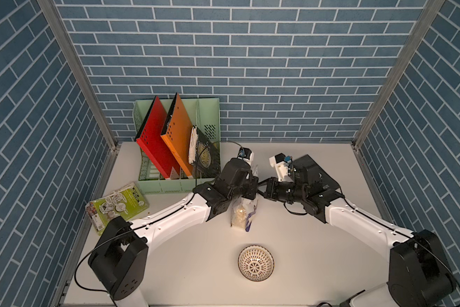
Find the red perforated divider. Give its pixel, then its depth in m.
(148, 135), 0.865 m
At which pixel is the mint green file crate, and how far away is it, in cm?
(203, 113), 105.6 cm
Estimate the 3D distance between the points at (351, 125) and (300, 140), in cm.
23.7
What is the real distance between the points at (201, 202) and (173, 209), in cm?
7.2
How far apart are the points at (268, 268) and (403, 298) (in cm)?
42.4
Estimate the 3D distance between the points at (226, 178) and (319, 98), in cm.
66.1
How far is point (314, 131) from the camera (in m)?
1.223
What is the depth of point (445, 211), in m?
0.777
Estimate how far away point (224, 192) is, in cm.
64.8
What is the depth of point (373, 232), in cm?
51.4
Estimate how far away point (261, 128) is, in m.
1.206
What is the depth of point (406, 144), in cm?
94.8
